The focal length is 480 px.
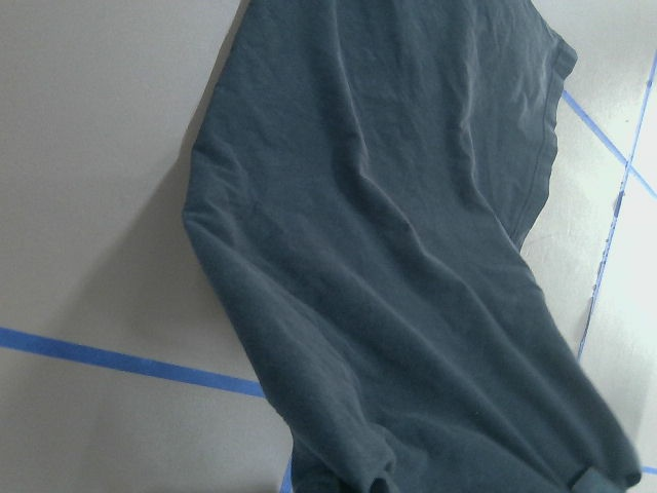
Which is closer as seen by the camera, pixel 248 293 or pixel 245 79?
pixel 248 293

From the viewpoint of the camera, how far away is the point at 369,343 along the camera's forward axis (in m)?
0.363

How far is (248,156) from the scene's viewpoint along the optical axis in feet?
1.052

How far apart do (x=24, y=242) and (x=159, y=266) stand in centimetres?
7.3

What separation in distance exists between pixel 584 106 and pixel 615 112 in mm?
80

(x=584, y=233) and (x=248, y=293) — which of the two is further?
(x=584, y=233)

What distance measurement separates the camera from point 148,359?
0.971 feet

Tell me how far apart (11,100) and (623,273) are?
2.385ft

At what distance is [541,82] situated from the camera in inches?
20.19

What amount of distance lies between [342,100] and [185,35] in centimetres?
11.7

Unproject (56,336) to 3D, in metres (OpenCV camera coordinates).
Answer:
(-0.153, 0.049, 0.267)

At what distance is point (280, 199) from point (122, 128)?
108 millimetres

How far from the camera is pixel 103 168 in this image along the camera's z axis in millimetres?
275

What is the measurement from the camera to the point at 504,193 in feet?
1.584

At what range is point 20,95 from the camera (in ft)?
0.815

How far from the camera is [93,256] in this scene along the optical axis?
275 millimetres

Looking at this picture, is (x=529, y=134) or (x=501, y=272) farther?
(x=529, y=134)

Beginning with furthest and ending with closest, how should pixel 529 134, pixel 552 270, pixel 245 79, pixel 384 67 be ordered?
1. pixel 552 270
2. pixel 529 134
3. pixel 384 67
4. pixel 245 79

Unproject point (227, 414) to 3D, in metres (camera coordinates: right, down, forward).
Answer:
(-0.070, 0.114, 0.330)

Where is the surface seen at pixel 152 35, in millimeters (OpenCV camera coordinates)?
(-105, -127, 284)

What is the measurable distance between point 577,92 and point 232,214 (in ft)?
1.537

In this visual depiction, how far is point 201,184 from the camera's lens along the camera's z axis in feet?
0.991

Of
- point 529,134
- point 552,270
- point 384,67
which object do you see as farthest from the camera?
point 552,270
